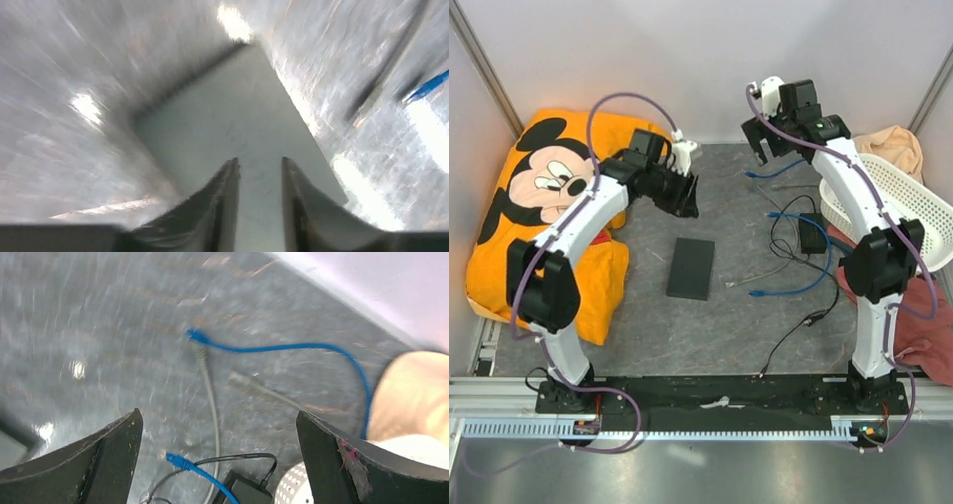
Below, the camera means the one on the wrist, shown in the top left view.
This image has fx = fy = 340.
(1) Is the switch box at pixel (242,132) less than 20 centimetres from the gripper's fingertips?
Solution: yes
